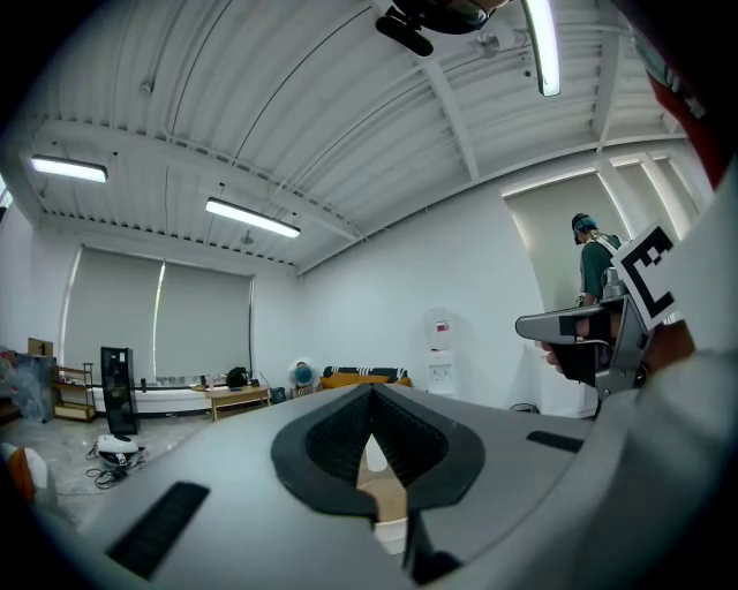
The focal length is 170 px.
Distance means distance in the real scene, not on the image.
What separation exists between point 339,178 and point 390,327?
2027 mm

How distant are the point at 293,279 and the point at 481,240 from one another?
3.69 m

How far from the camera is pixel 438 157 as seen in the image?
1559mm

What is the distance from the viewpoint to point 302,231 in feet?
8.75

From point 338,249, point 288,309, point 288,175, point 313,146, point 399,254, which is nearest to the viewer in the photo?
point 313,146

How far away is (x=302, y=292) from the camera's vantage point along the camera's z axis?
12.487 ft

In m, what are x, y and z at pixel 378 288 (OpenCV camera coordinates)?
(0.132, -0.127, 2.596)

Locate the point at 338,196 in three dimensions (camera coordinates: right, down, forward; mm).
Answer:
(-408, -1308, 2057)

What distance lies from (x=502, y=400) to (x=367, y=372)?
1801mm

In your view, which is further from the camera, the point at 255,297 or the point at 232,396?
the point at 255,297

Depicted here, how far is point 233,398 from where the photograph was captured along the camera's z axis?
187.9 centimetres

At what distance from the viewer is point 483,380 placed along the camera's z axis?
5.350 ft

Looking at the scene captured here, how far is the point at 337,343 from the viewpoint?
3.00 meters

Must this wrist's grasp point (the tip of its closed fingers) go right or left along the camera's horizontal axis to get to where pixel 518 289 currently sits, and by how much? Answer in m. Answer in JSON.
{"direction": "right", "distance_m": 1.561}

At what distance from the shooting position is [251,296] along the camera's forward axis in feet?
10.27

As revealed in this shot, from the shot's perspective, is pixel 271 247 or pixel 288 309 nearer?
pixel 271 247

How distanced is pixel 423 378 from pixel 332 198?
8.559ft

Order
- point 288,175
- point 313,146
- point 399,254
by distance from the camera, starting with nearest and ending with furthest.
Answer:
point 313,146
point 288,175
point 399,254

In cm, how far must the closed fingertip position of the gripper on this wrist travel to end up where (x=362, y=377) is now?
259.0

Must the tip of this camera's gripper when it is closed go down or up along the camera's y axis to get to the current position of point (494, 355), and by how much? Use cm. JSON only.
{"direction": "down", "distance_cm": 58.1}

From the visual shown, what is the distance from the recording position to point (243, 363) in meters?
2.82

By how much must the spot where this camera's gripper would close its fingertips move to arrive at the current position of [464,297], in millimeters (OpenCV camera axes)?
(1077, -45, 1758)

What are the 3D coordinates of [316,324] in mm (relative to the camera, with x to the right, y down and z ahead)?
(-1071, 548, 3391)

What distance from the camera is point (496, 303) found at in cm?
164.9

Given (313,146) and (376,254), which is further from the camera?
(376,254)

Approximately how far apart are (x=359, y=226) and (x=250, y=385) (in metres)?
3.26

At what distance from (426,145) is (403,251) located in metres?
1.35
